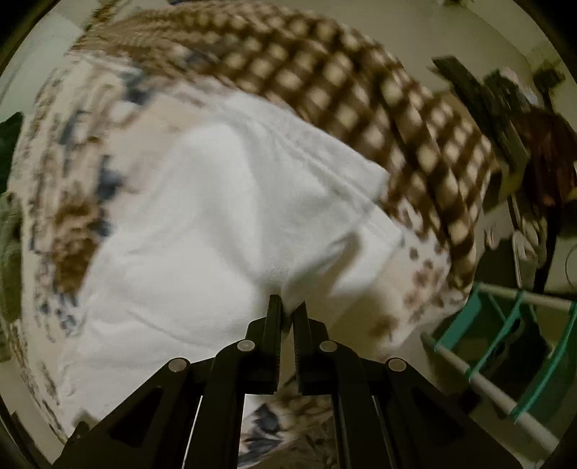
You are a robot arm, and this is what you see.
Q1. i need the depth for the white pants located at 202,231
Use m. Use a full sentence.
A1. Measured from the camera, the white pants located at 202,231 is 0.185 m away.

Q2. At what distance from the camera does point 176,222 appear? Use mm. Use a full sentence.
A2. Point 176,222 lies at roughly 186 mm from the camera.

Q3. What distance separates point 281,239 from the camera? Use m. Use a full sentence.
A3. Point 281,239 lies at roughly 0.168 m from the camera.

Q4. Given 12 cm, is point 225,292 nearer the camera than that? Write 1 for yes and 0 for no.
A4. 0

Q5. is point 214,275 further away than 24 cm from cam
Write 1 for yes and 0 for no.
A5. 0

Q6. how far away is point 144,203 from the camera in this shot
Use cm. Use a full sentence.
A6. The distance from the camera to point 144,203 is 18.4 cm.

